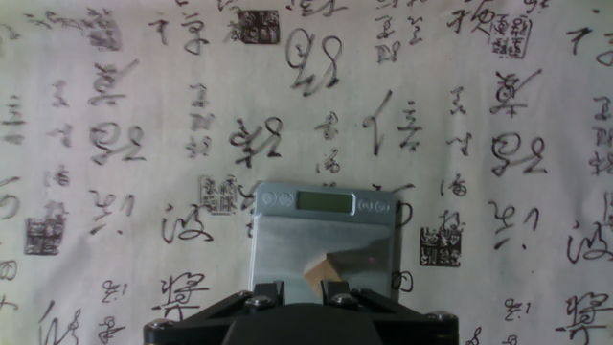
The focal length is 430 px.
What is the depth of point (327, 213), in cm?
31.5
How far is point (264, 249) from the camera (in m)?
0.316
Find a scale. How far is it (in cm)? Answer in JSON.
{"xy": [320, 224], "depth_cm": 31.5}
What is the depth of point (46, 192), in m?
0.331
